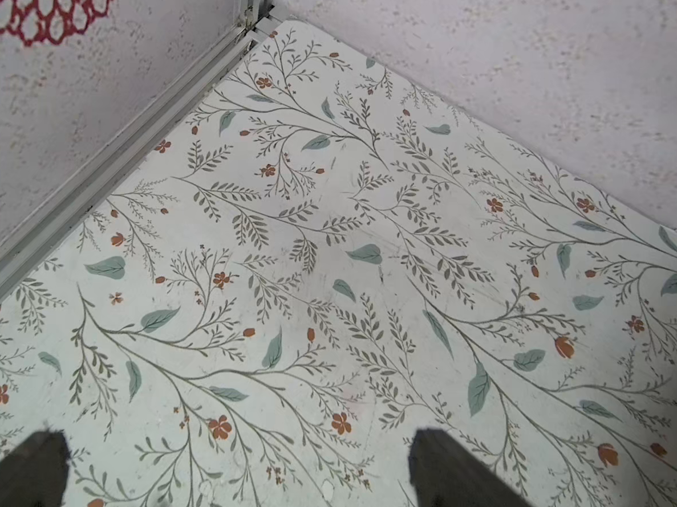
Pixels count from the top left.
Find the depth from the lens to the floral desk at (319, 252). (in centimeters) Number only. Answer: 34.1
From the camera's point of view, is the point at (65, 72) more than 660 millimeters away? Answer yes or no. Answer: No
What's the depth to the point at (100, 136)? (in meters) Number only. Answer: 0.354
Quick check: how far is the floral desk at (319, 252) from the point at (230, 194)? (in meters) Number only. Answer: 0.094
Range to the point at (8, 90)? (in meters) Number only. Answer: 0.238
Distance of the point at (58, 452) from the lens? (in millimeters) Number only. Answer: 80
